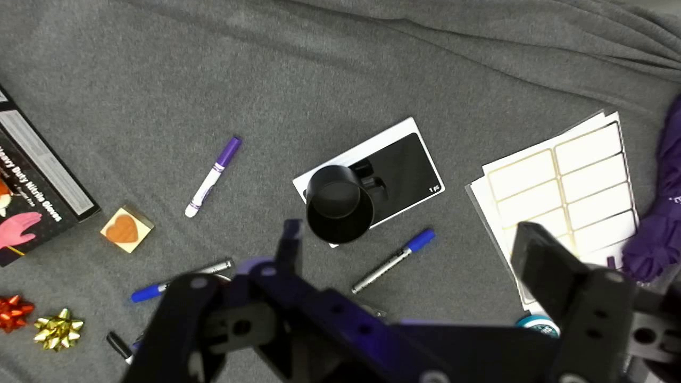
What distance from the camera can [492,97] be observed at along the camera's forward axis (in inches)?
22.21

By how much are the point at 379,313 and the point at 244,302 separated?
0.569 meters

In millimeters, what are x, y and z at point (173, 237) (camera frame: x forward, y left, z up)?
(593, 253, -67)

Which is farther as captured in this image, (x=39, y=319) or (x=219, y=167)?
(x=39, y=319)

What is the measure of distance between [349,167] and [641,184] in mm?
468

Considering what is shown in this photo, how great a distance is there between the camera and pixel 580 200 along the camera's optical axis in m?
0.620

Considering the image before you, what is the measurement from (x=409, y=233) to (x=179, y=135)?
1.226 feet

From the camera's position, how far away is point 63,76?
520mm

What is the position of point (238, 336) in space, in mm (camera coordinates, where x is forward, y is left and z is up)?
(113, 29, -41)

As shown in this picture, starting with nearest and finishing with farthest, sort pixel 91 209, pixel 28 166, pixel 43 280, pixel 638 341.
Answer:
pixel 638 341 < pixel 28 166 < pixel 91 209 < pixel 43 280

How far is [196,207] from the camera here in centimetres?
57.0

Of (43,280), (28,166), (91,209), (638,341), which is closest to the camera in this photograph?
(638,341)

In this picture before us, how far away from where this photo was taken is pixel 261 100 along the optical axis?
0.546 metres

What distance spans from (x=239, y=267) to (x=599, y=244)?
1.933ft

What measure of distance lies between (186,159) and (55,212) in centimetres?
17.5

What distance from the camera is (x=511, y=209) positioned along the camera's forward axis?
0.617m

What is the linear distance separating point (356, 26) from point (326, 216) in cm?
25.8

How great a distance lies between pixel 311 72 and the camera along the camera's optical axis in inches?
21.21

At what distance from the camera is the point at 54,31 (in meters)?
0.505

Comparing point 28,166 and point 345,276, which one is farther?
point 345,276

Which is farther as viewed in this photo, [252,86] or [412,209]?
[412,209]

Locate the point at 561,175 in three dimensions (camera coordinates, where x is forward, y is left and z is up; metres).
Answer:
(0.605, -0.343, 0.028)

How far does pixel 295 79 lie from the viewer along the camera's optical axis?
54.0cm
